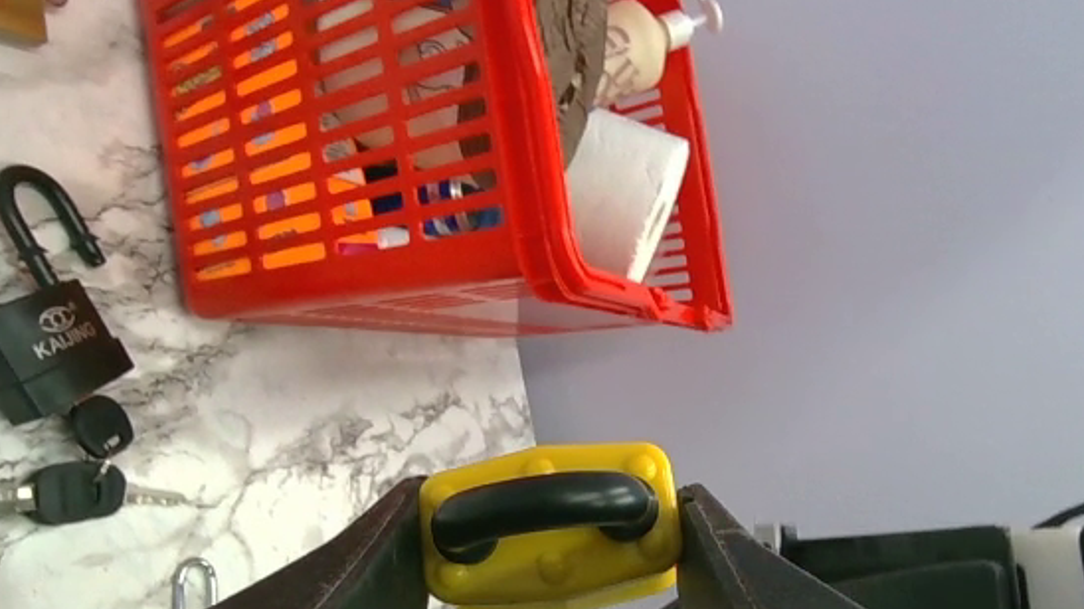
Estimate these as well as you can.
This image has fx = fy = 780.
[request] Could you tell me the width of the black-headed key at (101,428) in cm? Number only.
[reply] 2.3
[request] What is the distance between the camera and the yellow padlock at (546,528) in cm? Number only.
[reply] 11.9
